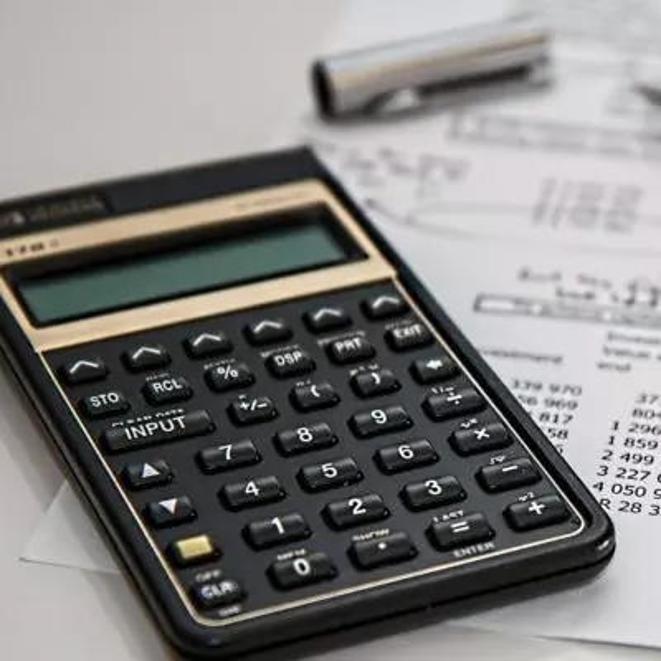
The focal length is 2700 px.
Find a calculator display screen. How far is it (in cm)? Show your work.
Position in the image: (179, 270)
Endpoints: (23, 303), (344, 243)
Apparent size = √((344 - 23)² + (303 - 243)²) = 327 px
Real size ≈ 5.7 cm
Depth = focal length · real size / apparent size = 2700 · 5.7 / 327 = 47.1 cm
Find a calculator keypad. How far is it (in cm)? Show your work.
Position in the image: (304, 451)
Endpoints: (76, 412), (572, 511)
Apparent size = √((572 - 76)² + (511 - 412)²) = 506 px
Real size ≈ 8.1 cm
Depth = focal length · real size / apparent size = 2700 · 8.1 / 506 = 43.2 cm
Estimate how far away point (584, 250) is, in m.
0.51
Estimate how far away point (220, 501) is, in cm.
42.2
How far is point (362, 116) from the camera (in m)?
0.56
